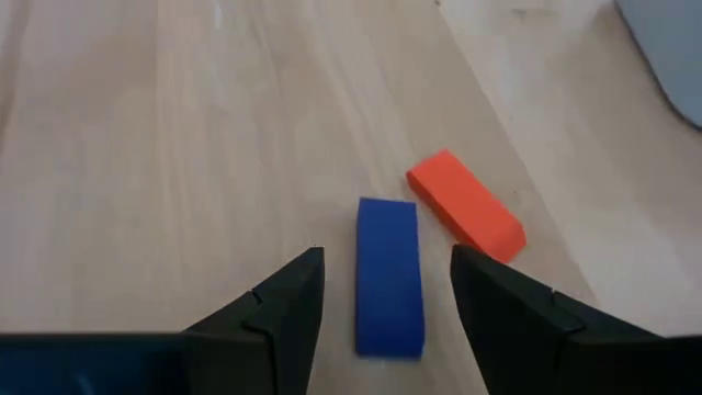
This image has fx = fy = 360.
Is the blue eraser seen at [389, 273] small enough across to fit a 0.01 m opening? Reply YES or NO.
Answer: NO
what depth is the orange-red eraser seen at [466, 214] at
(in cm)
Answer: Estimated at 12.5 cm.
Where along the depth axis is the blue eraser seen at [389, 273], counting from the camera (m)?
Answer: The blue eraser seen at [389, 273] sits about 0.111 m away.
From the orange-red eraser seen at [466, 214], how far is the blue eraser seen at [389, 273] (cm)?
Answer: Approximately 3.6 cm.
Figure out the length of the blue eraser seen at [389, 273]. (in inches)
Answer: It's 2.0 in long.
